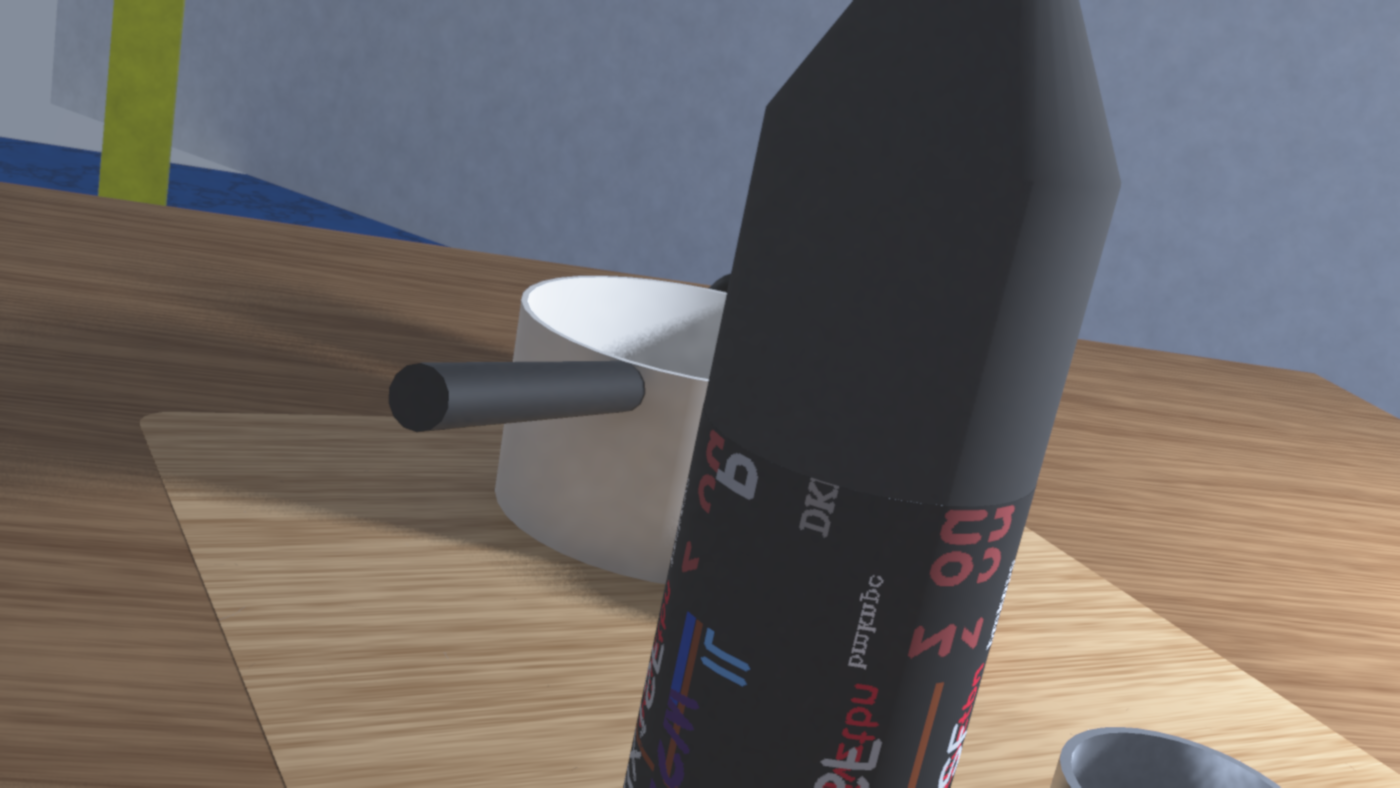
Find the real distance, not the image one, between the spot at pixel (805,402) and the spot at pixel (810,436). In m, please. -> 0.008
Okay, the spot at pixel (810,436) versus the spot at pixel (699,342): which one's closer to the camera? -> spot at pixel (810,436)
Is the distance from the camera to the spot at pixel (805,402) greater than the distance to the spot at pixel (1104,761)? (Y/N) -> N
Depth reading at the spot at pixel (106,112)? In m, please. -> 3.575
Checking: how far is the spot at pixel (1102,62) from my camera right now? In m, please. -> 3.359
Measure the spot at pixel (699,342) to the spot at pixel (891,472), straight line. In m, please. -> 0.448
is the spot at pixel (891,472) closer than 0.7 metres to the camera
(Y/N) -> Y
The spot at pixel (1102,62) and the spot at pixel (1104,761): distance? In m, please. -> 3.163
